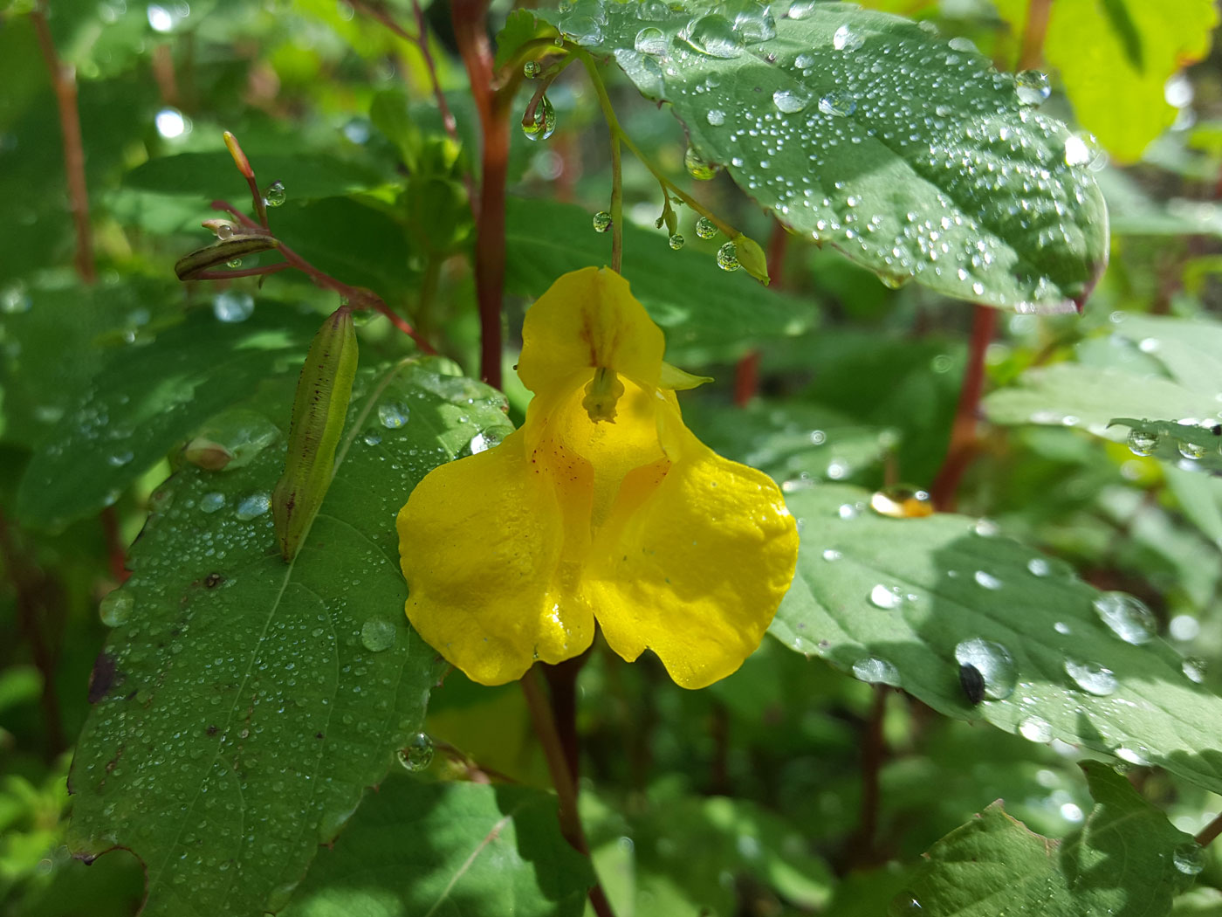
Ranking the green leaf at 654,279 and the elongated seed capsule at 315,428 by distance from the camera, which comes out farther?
The green leaf
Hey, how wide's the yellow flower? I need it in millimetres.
29 mm
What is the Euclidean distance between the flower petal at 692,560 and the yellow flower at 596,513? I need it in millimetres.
9 mm
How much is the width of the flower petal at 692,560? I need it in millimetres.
15 mm
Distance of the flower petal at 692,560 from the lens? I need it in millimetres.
77 mm
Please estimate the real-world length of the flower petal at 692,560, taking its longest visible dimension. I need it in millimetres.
21 mm
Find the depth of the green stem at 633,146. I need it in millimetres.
76 mm
